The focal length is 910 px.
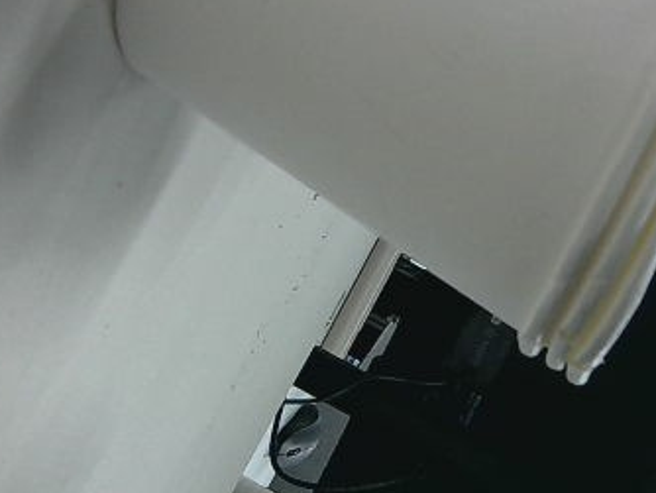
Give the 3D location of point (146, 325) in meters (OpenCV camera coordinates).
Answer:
(-0.058, 0.025, 0.296)

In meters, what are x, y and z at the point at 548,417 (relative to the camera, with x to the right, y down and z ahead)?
(0.176, 0.136, 0.710)

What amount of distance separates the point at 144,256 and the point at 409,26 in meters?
0.136

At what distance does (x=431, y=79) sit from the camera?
6.12 inches

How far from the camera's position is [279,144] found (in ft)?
0.602

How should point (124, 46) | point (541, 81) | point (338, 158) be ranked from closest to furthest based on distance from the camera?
point (541, 81)
point (338, 158)
point (124, 46)

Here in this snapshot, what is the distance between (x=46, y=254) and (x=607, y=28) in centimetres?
13.6

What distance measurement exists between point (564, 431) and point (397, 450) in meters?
0.139

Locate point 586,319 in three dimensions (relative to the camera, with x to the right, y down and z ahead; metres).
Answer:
(0.045, 0.013, 0.155)

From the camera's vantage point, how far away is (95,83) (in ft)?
0.664

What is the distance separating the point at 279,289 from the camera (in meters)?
0.422

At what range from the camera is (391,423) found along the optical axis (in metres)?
0.656

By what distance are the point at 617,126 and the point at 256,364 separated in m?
0.331

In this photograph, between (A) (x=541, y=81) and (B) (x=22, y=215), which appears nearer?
(A) (x=541, y=81)

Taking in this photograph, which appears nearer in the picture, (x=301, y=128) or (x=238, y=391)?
(x=301, y=128)

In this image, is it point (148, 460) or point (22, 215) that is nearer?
point (22, 215)

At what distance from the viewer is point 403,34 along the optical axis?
158mm

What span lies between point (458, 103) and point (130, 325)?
0.162 meters

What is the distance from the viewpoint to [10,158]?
188mm

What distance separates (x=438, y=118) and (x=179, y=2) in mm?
60

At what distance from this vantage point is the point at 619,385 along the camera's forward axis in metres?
0.693

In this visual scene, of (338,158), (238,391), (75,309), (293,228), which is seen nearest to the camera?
(338,158)

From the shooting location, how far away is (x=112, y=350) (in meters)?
0.283
